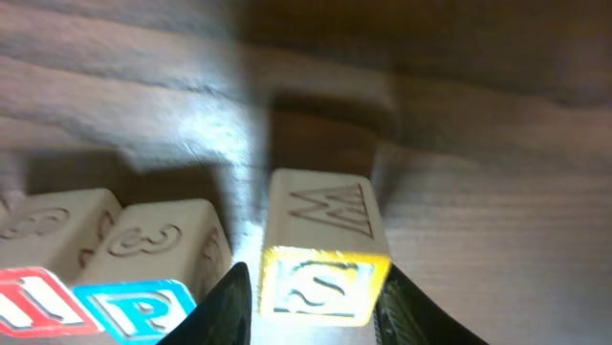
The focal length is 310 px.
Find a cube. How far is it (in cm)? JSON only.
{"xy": [326, 262], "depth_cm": 7.0}
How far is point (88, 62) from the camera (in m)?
0.075
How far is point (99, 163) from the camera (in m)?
0.092
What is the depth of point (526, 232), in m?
0.107
